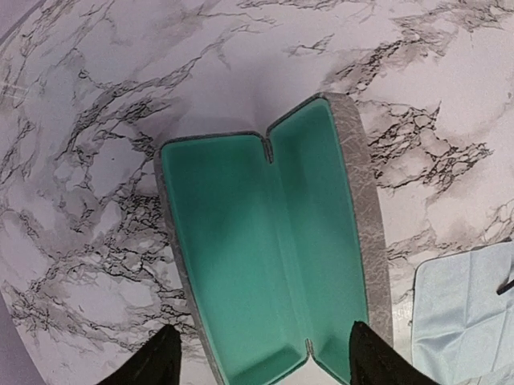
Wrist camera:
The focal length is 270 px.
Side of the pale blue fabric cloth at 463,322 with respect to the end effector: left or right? Right.
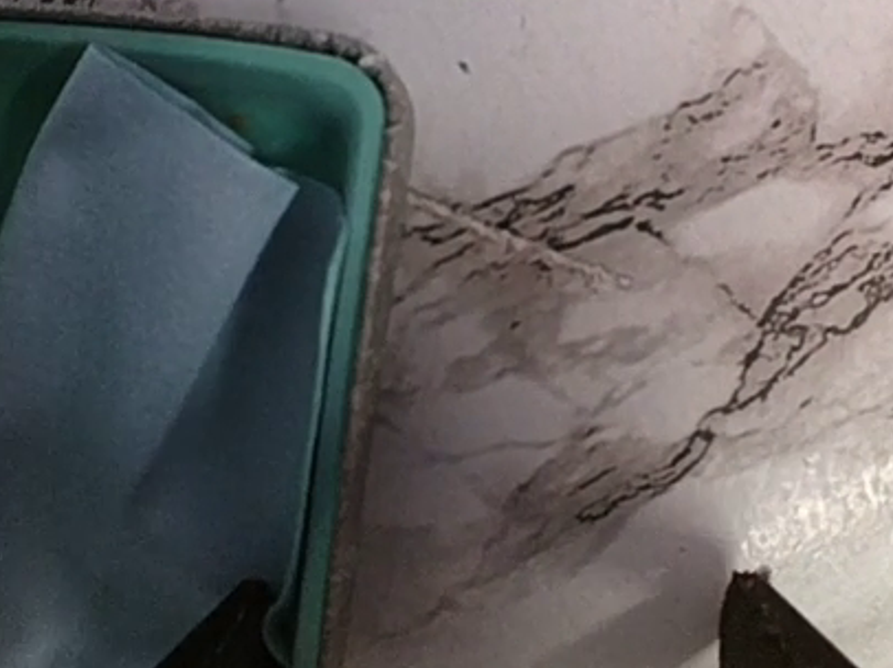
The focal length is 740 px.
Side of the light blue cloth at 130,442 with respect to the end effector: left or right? Left.
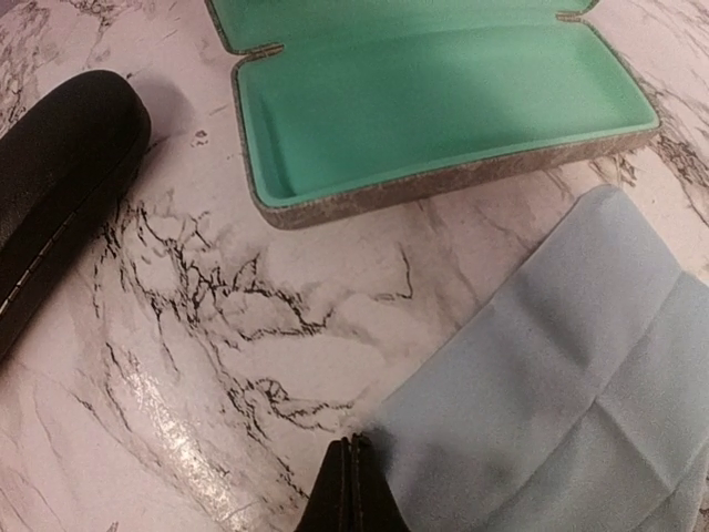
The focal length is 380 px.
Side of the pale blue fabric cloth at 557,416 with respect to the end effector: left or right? Right.
